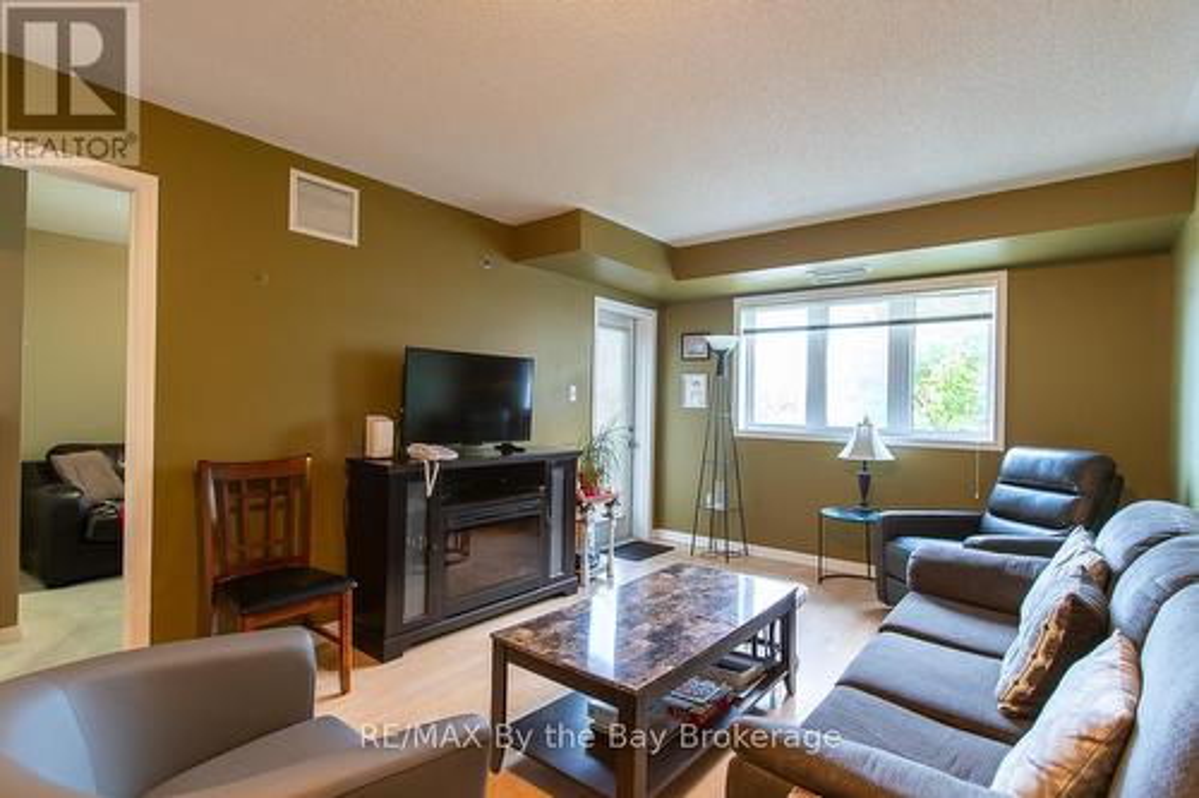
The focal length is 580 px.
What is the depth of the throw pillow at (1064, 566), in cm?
183.8
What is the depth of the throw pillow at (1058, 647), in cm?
147.6
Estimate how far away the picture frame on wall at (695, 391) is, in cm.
509.8
